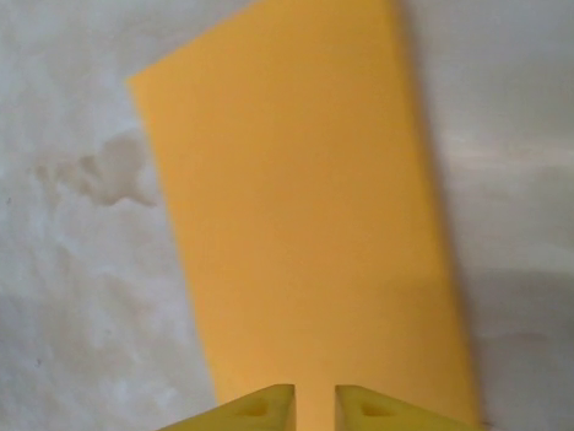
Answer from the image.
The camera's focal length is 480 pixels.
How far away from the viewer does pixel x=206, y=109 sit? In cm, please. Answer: 15.8
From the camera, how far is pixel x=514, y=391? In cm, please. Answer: 11.4
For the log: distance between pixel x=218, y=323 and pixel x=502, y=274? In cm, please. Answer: 9.8
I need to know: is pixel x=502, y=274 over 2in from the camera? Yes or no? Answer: yes
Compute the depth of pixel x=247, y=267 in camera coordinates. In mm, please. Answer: 159
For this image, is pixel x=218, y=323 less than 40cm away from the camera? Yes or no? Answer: yes
